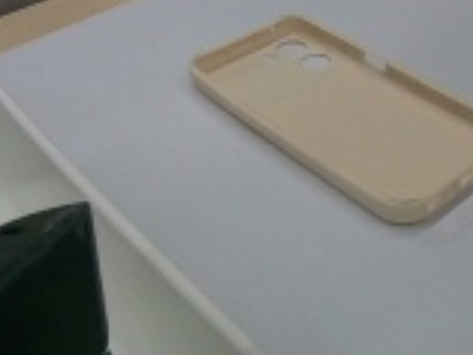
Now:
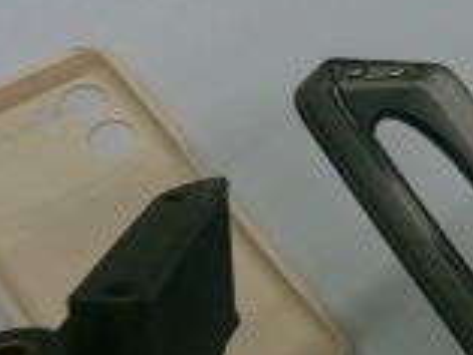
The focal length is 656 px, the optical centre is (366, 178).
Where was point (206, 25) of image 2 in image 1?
[361, 6]
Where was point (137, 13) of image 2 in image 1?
[313, 7]
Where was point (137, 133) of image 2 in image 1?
[330, 58]
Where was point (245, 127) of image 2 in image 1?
[403, 47]
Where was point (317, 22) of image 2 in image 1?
out of view
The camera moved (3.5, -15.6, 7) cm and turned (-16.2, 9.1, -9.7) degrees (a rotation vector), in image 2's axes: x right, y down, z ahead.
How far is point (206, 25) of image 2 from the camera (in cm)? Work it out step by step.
Same point in image 1: (361, 6)
Lens distortion: small
With the camera's turn undone = (361, 6) rotated by (16.2, -9.1, 9.7) degrees = (299, -225)
Shift in y = -225 - 25 = -250 px
Pixels from centre = -225 - 178 = -403 px
Depth = (focal length × move down - pixels from centre × move ahead) / shift = (656 × (-15.6) - (-403) × 7) / (-250) = (-10233.6 - (-2821)) / (-250) = -7412.6 / (-250) = 29.7 cm
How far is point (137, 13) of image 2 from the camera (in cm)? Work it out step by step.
Same point in image 1: (313, 7)
Lens distortion: small
With the camera's turn undone = (313, 7) rotated by (16.2, -9.1, 9.7) degrees = (244, -238)
Shift in y = -238 - 13 = -251 px
Pixels from centre = -238 - 178 = -416 px
Depth = (focal length × move down - pixels from centre × move ahead) / shift = (656 × (-15.6) - (-416) × 7) / (-251) = (-10233.6 - (-2912)) / (-251) = -7321.6 / (-251) = 29.2 cm
